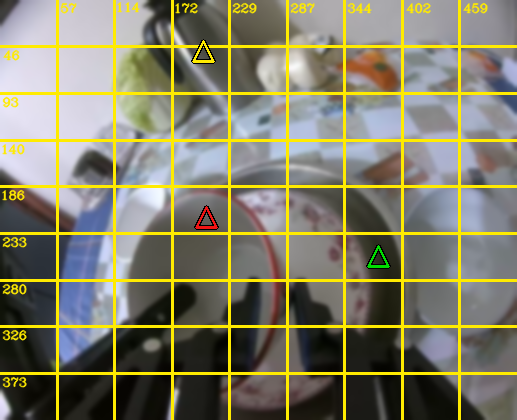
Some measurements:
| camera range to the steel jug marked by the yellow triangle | 12 in |
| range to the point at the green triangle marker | 5 in |
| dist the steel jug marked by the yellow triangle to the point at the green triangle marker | 15 in |
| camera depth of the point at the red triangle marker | 6 in |
